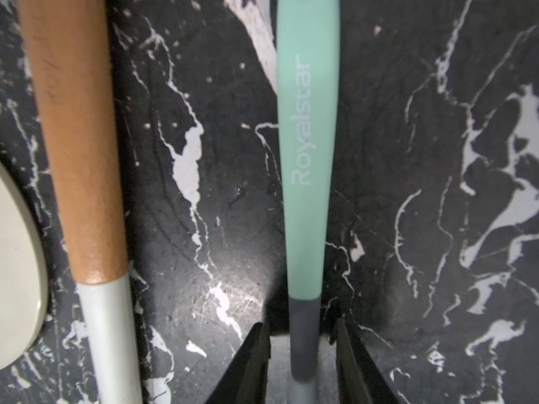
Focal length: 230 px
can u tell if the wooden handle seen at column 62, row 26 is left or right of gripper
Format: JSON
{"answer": "left"}
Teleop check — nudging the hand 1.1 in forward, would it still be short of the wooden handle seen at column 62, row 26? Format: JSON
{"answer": false}
